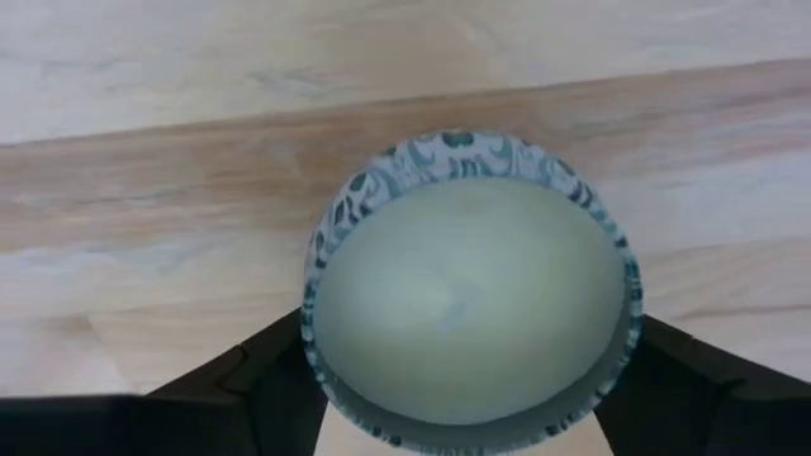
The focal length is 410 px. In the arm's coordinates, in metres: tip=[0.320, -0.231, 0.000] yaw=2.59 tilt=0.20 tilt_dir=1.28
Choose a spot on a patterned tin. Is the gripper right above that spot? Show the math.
Patterned tin: at (469, 298)
Where the gripper would land: (446, 303)
Offset right in the image ≈ 0.002 m
Offset up in the image ≈ 0.019 m
Image right, in the arm's axes = (cos(yaw), sin(yaw)) = (cos(2.59), sin(2.59)) = (-0.852, 0.524)
Image up, in the arm's axes = (-sin(yaw), cos(yaw)) = (-0.524, -0.852)
Move = offset right * image right + offset up * image up = 0.002 * (-0.852, 0.524) + 0.019 * (-0.524, -0.852) = (-0.012, -0.015) m
New position = tip + move = (0.320, -0.231) + (-0.012, -0.015) = (0.308, -0.246) m
Distance to move = sqrt((-0.012)^2 + (-0.015)^2) = 0.019 m
Lined up (within 0.02 m)? 0.019 < 0.02, so yes
